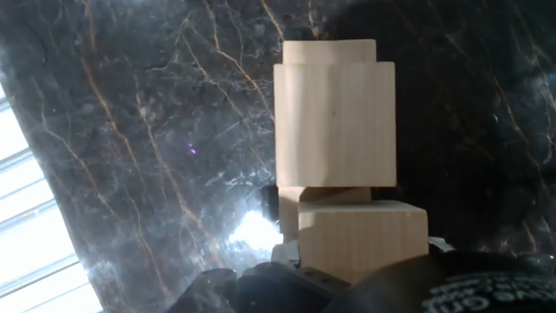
Query: Let me know the depth of the spot at pixel (248, 251).
a: 0.31 metres
b: 0.20 metres
Result: a
Query: distance from camera to the spot at pixel (226, 254)?
a: 0.31 metres
b: 0.21 metres
Result: a
Query: Depth estimate for the spot at pixel (205, 122), please.
a: 0.31 metres
b: 0.65 metres
c: 1.36 metres
d: 2.83 metres
Result: a
Query: i need the depth for the spot at pixel (532, 226)
a: 0.63 metres
b: 1.32 metres
c: 0.30 metres
Result: c
Query: Give me the direct distance from the spot at pixel (392, 47) to the spot at pixel (226, 254).
a: 0.20 metres
b: 0.37 metres
Result: a
